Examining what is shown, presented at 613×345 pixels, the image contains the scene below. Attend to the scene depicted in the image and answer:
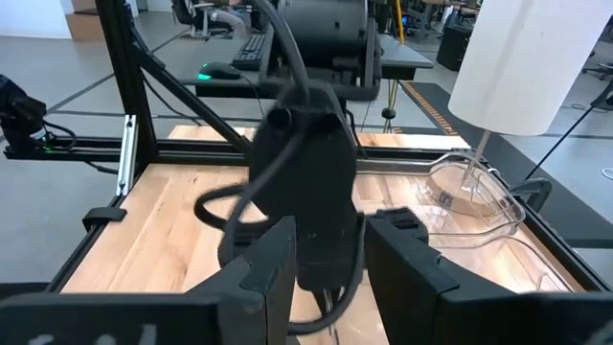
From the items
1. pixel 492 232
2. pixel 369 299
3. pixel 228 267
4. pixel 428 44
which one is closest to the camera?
pixel 228 267

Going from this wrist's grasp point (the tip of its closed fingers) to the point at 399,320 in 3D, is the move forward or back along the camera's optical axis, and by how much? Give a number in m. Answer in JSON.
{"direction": "back", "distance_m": 0.031}

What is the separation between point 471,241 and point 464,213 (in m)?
0.069

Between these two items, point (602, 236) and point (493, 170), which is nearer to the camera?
point (493, 170)

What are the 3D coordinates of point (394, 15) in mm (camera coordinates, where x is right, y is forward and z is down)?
(338, 1151, -593)

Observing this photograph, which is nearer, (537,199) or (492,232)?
(492,232)

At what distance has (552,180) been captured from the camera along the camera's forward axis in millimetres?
2212

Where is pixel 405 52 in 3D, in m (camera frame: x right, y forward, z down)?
(0.334, 1.010, -0.400)

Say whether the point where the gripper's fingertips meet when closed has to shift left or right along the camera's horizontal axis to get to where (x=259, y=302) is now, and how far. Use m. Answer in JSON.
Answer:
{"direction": "left", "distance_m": 0.018}

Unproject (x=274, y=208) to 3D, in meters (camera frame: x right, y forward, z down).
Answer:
(-0.017, 0.180, 0.020)

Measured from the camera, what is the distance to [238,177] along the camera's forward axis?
621 millimetres

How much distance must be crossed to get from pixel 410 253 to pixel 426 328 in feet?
0.057

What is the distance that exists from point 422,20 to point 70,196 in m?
5.554

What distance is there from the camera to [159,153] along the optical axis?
25.53 inches

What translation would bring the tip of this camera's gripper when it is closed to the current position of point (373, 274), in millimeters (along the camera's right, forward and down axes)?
(11, -14, 12)

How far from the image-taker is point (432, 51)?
15.672 feet

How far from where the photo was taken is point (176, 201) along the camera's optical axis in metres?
0.553

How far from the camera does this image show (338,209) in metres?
0.183

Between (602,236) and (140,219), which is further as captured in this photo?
(602,236)

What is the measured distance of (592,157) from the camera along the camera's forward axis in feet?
8.312

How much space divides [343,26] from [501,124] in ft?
1.236

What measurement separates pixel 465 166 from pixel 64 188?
6.892 feet

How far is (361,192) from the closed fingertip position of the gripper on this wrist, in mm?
511

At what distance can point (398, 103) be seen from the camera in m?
3.267

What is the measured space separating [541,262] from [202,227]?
1.784ft

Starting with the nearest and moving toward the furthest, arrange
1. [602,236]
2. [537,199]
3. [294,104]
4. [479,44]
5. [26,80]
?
[294,104], [479,44], [537,199], [602,236], [26,80]

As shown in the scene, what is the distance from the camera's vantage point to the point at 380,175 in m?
0.662
